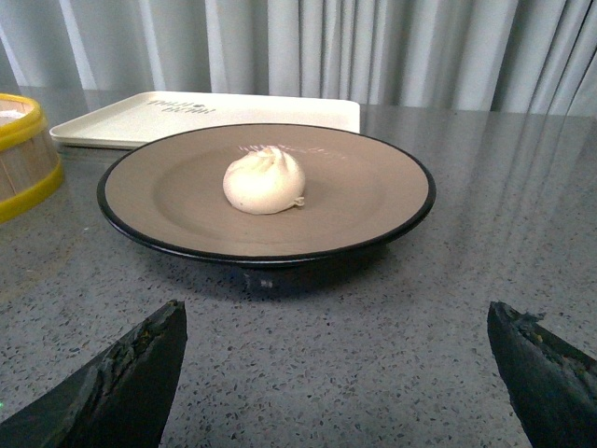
Prompt: How far does the hand have to reach forward to get level with the plate at (369, 191) in mm?
Response: 177

Prompt: How much does the wrist need to advance for the fingertips to be even with the steamer basket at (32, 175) in mm?
Response: 209

Prompt: Looking at the image, is the steamer basket situated on the gripper's left or right?
Response: left

Prompt: Test item: indicate whether the plate at (369, 191) is located left or right of the gripper.
Response: right

